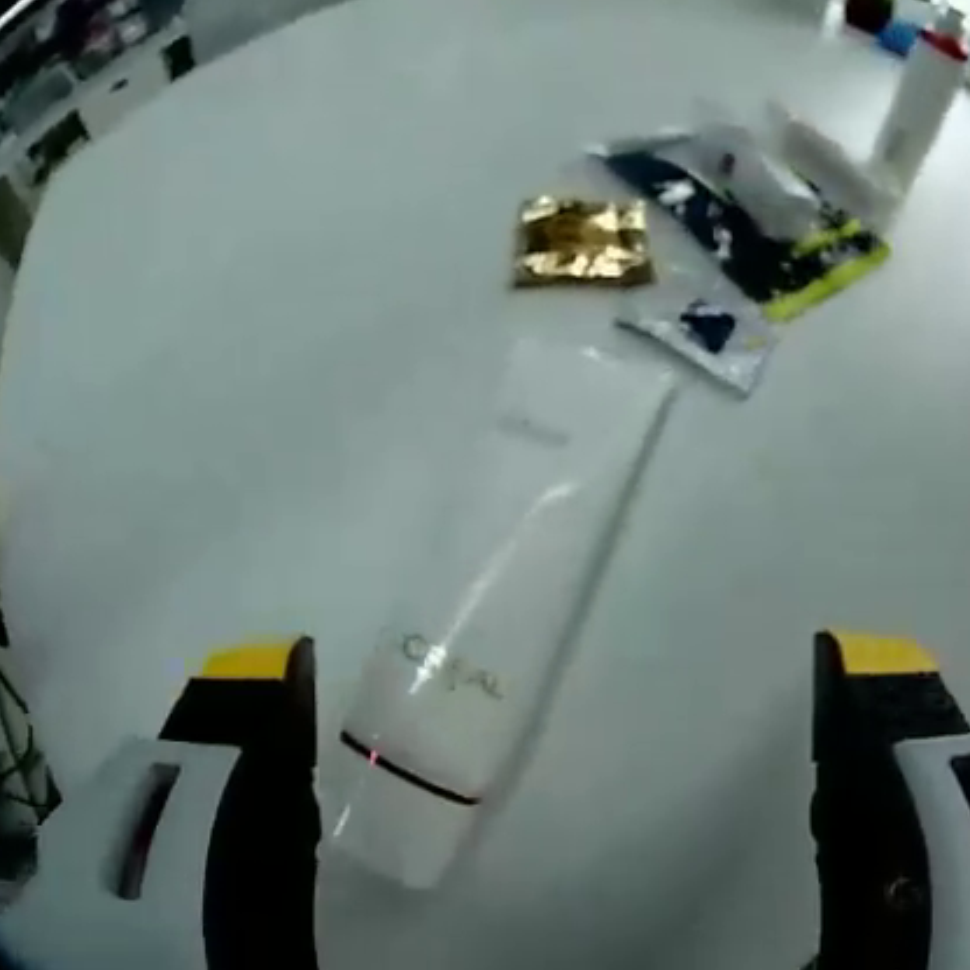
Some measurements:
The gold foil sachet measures 6.1 centimetres across.
